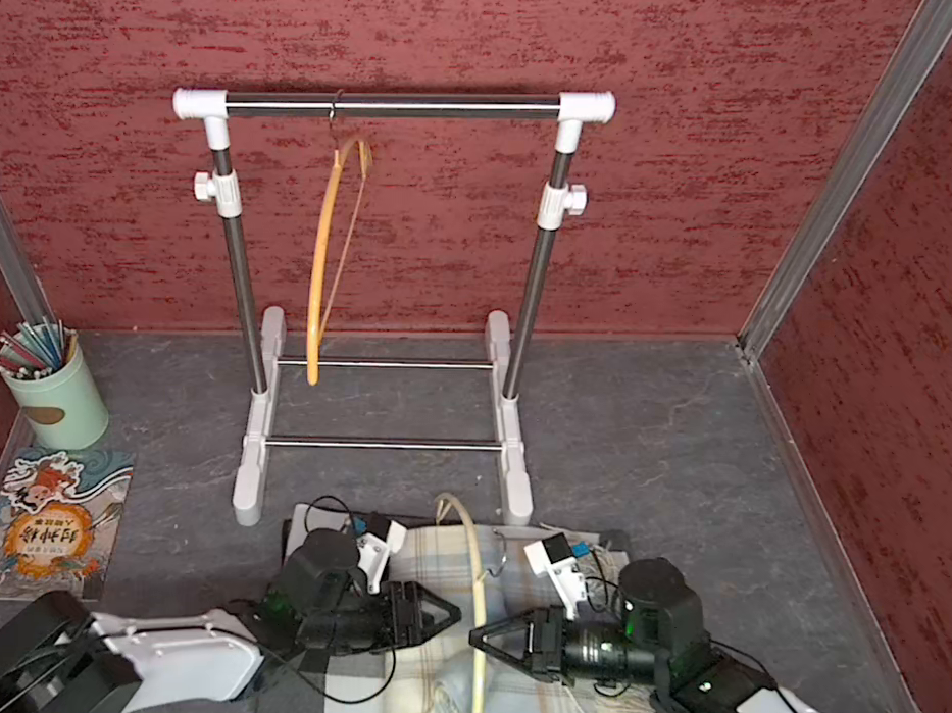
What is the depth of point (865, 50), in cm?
90.6
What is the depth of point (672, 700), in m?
0.646
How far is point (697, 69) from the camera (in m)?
0.918
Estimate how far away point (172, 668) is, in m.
0.541
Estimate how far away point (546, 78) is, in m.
0.923
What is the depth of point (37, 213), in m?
1.091
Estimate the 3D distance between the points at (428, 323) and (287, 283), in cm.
25.1
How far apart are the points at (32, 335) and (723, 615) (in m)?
0.986
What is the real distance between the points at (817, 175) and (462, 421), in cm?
60.5
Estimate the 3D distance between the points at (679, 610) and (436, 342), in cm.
68.5
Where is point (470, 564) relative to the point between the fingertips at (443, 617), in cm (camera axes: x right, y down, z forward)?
2.9, -6.3, -1.4
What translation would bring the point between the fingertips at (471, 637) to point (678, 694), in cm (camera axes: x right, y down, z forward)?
16.2, 0.8, -13.4
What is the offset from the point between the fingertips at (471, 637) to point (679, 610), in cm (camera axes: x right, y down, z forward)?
15.6, -7.0, -15.0
